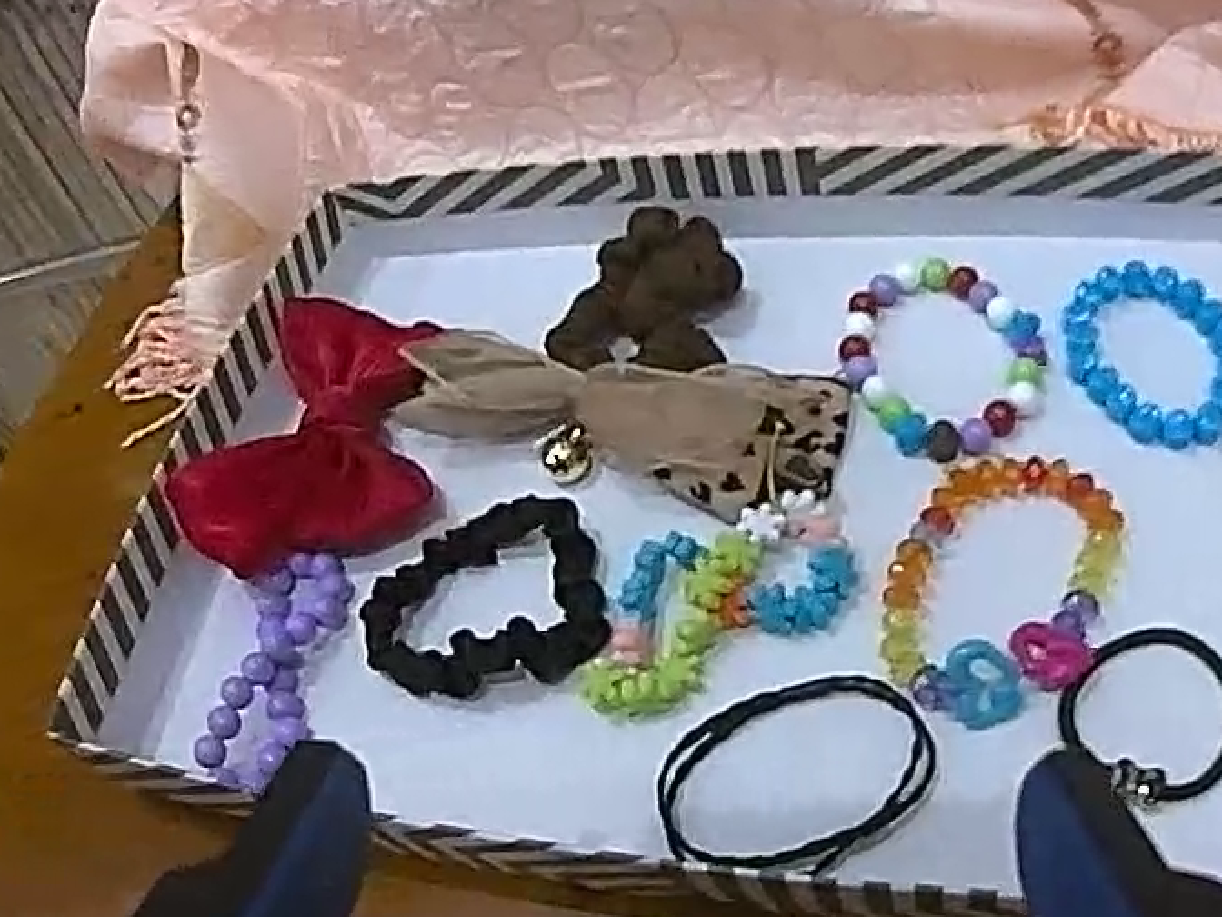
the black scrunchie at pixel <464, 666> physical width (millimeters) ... 67
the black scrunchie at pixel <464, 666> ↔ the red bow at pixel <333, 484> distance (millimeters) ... 81
